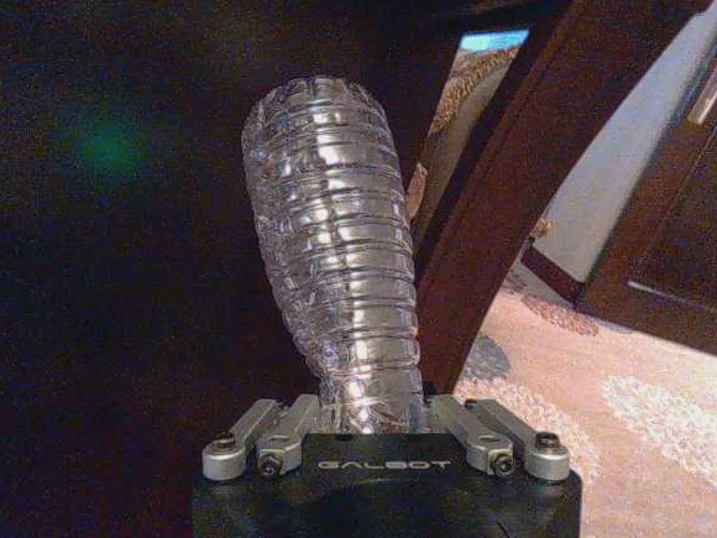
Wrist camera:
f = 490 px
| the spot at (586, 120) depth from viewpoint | 12.4 inches. |
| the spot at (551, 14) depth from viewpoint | 11.1 inches. |
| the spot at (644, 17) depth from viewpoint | 10.7 inches. |
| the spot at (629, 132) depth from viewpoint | 75.2 inches. |
